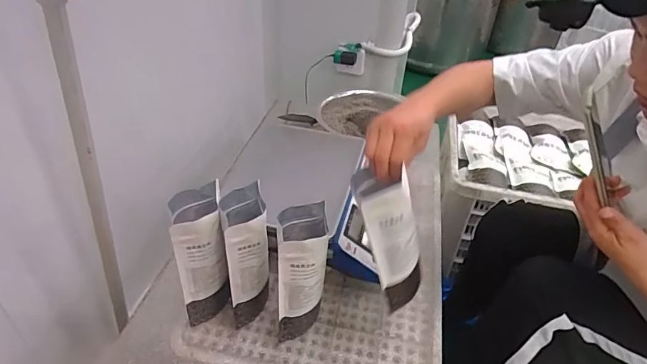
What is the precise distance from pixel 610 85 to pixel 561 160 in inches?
22.80

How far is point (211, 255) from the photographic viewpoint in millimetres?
604

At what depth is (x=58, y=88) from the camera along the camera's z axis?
0.592 meters

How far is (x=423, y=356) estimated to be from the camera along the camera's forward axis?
0.668 meters

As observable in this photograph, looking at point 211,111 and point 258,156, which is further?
point 211,111

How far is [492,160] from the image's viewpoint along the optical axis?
3.513ft

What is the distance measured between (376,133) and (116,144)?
963 mm

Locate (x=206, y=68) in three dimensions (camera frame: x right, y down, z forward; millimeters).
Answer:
(-260, -253, 974)

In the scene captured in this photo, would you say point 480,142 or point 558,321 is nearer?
point 558,321

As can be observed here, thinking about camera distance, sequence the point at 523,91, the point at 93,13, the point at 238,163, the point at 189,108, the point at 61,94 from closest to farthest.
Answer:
the point at 61,94, the point at 523,91, the point at 93,13, the point at 238,163, the point at 189,108

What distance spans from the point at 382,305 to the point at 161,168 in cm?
86.8

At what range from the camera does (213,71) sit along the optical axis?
38.84 inches

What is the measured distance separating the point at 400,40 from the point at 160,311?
1036 millimetres

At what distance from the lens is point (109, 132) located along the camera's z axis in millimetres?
1228

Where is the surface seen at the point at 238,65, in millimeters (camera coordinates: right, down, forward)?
(-193, -266, 998)

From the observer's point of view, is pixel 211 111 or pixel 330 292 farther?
pixel 211 111

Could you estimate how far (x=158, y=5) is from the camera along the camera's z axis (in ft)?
2.425

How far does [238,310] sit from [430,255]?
1.226 feet

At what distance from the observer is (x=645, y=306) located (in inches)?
24.67

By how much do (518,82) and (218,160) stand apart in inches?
35.78

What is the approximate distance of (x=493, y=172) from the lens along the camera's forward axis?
1.052 m

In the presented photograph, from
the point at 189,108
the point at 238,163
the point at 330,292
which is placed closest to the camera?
the point at 330,292

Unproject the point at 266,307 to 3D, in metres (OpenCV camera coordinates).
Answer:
(-0.092, 0.204, 0.707)
